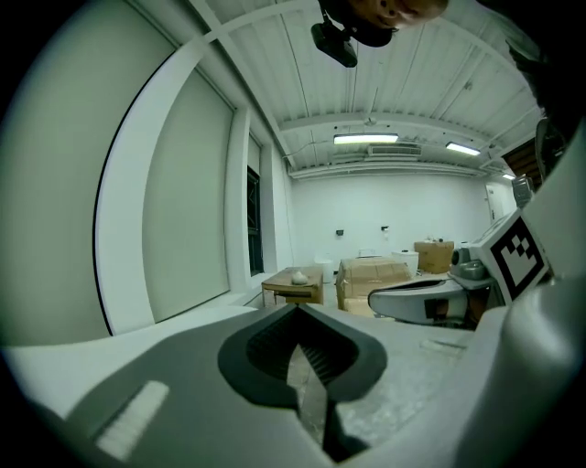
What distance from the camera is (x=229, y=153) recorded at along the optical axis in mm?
1244

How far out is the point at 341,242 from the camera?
10.019 feet

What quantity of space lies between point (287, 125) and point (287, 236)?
1.891 m

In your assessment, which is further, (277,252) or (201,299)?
(277,252)

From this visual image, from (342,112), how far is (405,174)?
231.6 cm

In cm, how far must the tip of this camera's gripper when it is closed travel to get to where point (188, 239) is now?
103.4

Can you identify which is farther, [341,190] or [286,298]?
[341,190]

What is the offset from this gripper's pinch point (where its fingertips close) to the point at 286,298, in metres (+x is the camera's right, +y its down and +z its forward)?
(-0.059, 0.413, 0.877)

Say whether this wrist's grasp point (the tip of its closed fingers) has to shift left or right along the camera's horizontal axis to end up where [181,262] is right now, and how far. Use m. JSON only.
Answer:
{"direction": "left", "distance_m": 0.744}

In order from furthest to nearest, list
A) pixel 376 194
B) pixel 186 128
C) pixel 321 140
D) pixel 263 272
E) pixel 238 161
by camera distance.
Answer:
pixel 376 194 → pixel 321 140 → pixel 263 272 → pixel 238 161 → pixel 186 128

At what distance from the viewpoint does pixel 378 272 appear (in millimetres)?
930

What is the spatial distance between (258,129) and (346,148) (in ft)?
6.233

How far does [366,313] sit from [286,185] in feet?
8.714

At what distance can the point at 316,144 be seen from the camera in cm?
247.5

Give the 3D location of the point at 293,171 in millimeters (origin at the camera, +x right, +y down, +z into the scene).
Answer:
(13, -1529, 3043)

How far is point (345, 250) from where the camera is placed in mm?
3022

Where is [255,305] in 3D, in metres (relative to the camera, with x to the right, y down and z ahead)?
(-0.368, 0.690, 1.269)

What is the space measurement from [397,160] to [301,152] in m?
2.160

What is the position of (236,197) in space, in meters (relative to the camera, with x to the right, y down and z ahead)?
(-0.522, -0.362, 1.208)

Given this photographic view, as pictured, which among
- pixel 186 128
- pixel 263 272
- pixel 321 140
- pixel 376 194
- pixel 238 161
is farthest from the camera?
pixel 376 194

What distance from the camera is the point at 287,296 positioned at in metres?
0.984

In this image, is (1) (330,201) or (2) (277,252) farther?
(1) (330,201)

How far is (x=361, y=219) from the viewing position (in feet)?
9.760

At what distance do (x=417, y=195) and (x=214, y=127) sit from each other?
417.4 cm

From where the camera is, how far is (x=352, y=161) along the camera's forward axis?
2722 mm

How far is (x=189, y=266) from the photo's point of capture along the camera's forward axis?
82.0 cm

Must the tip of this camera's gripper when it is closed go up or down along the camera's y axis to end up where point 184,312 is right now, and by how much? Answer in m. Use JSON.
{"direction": "down", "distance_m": 0.450}
